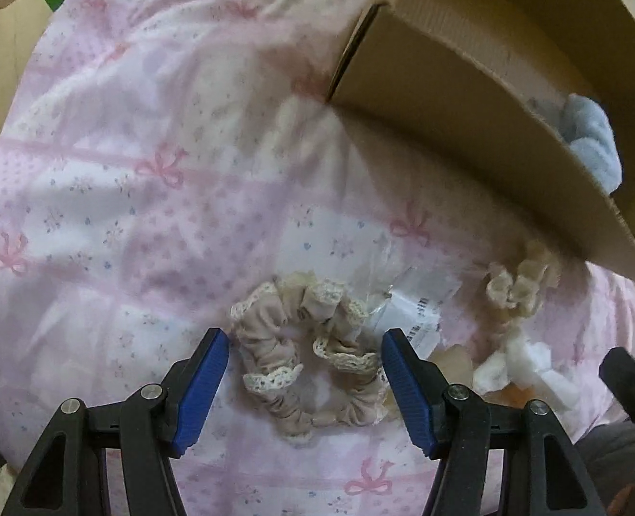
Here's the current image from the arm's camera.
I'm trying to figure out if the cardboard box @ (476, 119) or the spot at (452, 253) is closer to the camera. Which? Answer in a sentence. Between the cardboard box @ (476, 119) and the spot at (452, 253), the lens is nearest to the cardboard box @ (476, 119).
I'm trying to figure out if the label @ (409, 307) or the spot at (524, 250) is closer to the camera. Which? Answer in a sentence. Between the label @ (409, 307) and the spot at (524, 250), the lens is nearest to the label @ (409, 307).
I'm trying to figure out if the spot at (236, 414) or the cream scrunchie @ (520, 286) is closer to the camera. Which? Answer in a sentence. Between the spot at (236, 414) and the cream scrunchie @ (520, 286), the lens is nearest to the spot at (236, 414).
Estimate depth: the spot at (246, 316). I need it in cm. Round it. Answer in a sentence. The spot at (246, 316) lies at roughly 11 cm from the camera.
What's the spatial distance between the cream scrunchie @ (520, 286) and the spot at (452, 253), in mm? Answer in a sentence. Going straight from the cream scrunchie @ (520, 286) to the spot at (452, 253) covers 44 mm.
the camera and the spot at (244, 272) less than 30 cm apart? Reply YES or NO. YES
